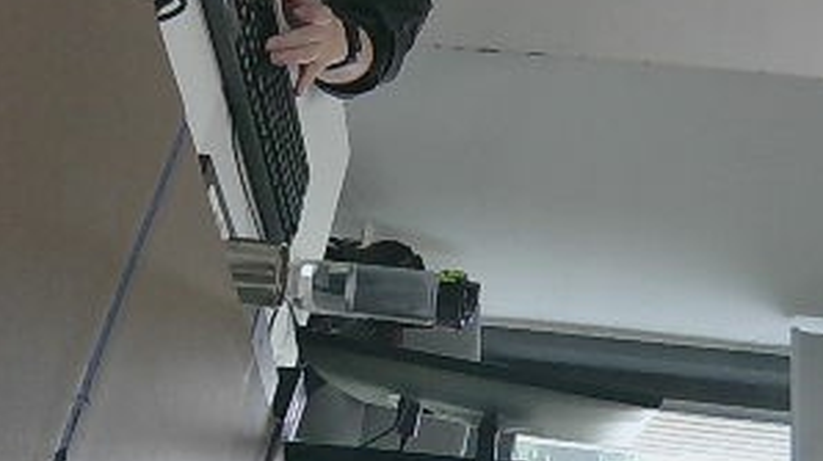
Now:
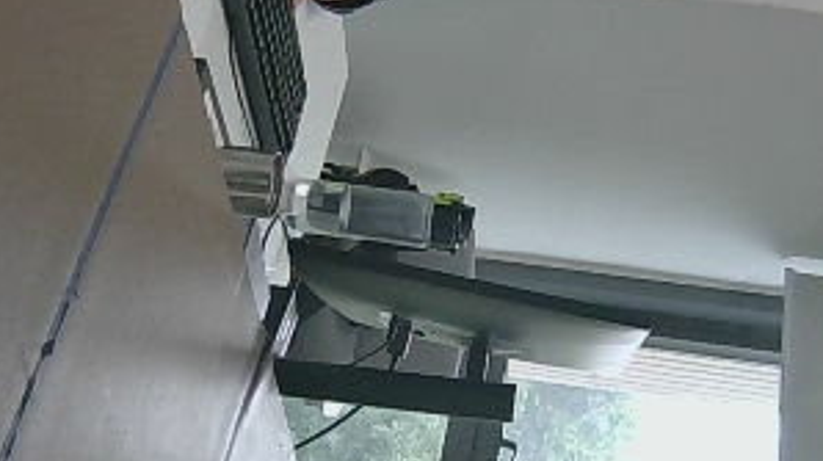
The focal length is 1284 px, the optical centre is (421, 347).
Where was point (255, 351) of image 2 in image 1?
[265, 438]
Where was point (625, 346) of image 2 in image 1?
[633, 423]
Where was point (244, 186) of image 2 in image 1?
[249, 277]
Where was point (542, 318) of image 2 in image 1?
[549, 399]
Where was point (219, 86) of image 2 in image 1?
[223, 178]
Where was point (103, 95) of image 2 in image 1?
[111, 203]
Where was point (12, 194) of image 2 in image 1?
[24, 308]
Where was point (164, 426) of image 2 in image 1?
out of view
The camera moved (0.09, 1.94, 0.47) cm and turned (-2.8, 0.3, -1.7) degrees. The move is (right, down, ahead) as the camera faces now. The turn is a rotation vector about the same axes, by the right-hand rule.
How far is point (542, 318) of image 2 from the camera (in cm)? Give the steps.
Match in image 1: (549, 399)
Lens distortion: small
Corrected for the turn = (549, 399) rotated by (2.8, -0.3, 1.7) degrees = (541, 340)
Disparity in y = 340 - 318 = 22 px
Pixels from centre = 340 - 347 = -7 px
Depth = (focal length * move down - pixels from centre * move ahead) / disparity = (1284 * 1.94 - (-7) * 0.47) / 22 = (2490.96 - (-3.29)) / 22 = 2494.25 / 22 = 113.4 cm
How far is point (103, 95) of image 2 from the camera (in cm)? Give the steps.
Match in image 1: (111, 203)
Lens distortion: small
Corrected for the turn = (111, 203) rotated by (2.8, -0.3, 1.7) degrees = (107, 130)
Disparity in y = 130 - 95 = 35 px
Pixels from centre = 130 - 347 = -217 px
Depth = (focal length * move down - pixels from centre * move ahead) / disparity = (1284 * 1.94 - (-217) * 0.47) / 35 = (2490.96 - (-101.99)) / 35 = 2592.95 / 35 = 74.1 cm
